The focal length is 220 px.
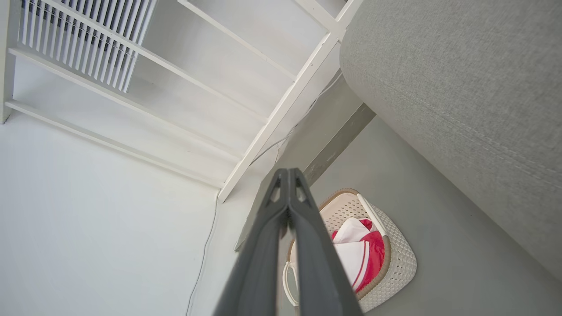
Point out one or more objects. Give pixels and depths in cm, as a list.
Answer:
- basket (400, 259): 37.6 cm

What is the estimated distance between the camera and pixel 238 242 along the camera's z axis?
3.414ft

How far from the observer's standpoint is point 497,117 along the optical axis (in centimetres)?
15.3

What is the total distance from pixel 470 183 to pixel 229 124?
1005mm

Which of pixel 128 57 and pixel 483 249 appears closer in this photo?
pixel 483 249

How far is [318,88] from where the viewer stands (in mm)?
1011

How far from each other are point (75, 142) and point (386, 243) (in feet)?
3.529

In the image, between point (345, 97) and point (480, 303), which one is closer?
point (480, 303)

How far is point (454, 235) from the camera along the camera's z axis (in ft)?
1.323

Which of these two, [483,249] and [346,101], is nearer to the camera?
[483,249]

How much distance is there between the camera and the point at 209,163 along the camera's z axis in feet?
3.397

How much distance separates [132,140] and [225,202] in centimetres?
48.3

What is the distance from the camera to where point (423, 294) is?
404 mm

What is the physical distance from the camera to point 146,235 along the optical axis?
876mm

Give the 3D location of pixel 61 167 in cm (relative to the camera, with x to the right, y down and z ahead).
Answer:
(-81.5, 4.0, 76.2)

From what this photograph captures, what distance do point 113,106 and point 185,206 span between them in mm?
516

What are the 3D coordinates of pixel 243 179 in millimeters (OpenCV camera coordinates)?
(-199, 118, 1109)

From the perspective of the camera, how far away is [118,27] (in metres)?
0.658
